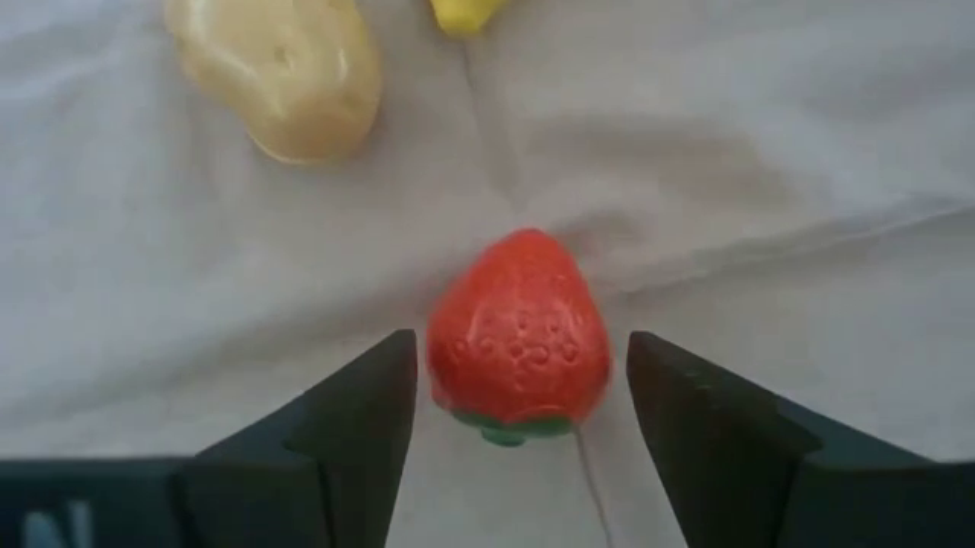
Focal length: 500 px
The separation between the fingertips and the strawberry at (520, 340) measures 6 millimetres.
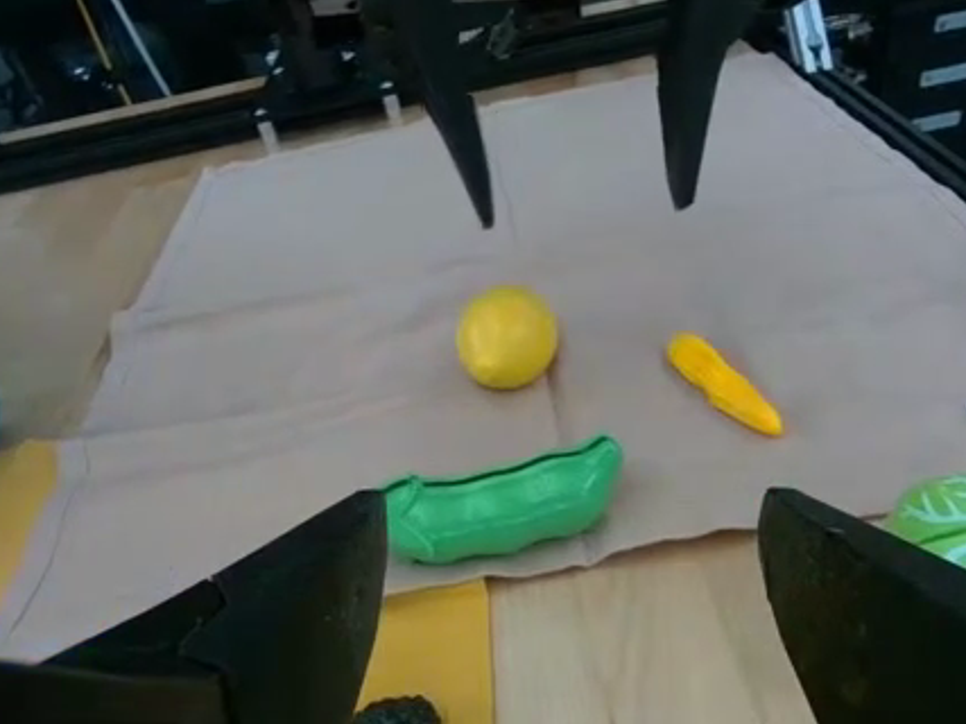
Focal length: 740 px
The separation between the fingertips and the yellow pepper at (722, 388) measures 203 millimetres.
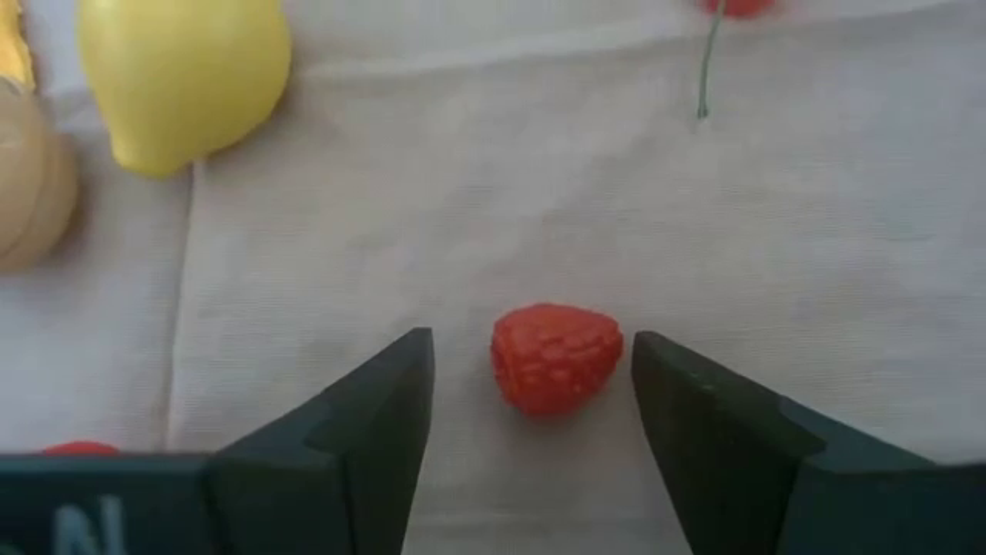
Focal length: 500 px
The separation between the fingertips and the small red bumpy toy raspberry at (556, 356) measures 7 millimetres.
